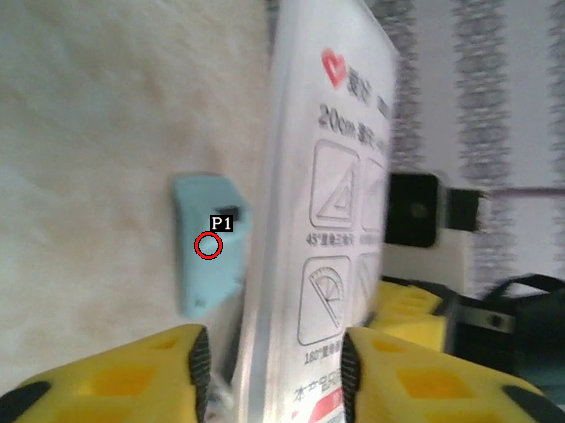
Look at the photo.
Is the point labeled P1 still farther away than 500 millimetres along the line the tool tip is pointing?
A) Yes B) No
B
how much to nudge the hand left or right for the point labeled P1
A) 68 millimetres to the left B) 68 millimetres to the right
A
